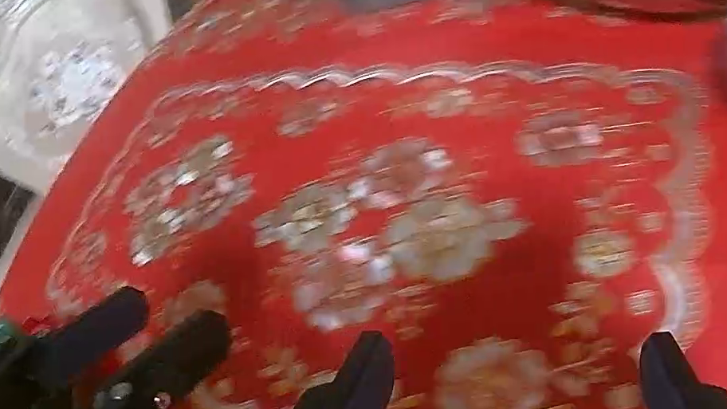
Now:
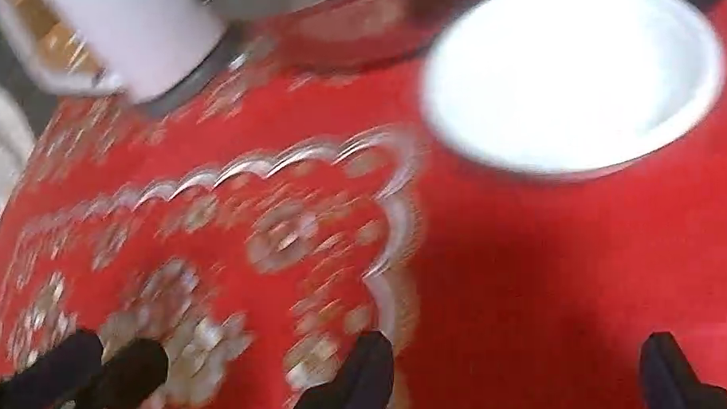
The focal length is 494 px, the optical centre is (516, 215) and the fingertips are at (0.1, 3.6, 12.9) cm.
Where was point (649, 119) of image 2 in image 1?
out of view
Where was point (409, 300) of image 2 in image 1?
[704, 213]
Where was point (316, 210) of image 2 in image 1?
[598, 123]
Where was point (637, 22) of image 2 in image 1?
out of view
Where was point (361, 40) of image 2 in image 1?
out of view
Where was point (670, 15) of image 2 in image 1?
out of view
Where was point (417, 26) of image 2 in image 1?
out of view
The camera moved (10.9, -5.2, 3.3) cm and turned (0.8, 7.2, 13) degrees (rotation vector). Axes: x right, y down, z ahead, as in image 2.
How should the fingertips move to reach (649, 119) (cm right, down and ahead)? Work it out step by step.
Match in image 1: out of view, so can't triangulate
Depth by eye: about 22.6 cm
Right of the camera: about 6.4 cm
Down from the camera: about -4.6 cm
From the fingertips = (right, down, depth) - fingertips = (6.4, -4.6, 22.6) - (0.1, 3.6, 12.9) = (6.3, -8.2, 9.7) cm
Is that point where the fingertips would close? no
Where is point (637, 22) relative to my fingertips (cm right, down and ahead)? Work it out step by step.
Match in image 1: out of view, so can't triangulate
Depth by eye: about 22.9 cm
Right of the camera: about 6.1 cm
Down from the camera: about -9.6 cm
From the fingertips = (right, down, depth) - fingertips = (6.1, -9.6, 22.9) - (0.1, 3.6, 12.9) = (6.0, -13.2, 10.0) cm
Is that point where the fingertips would close? no
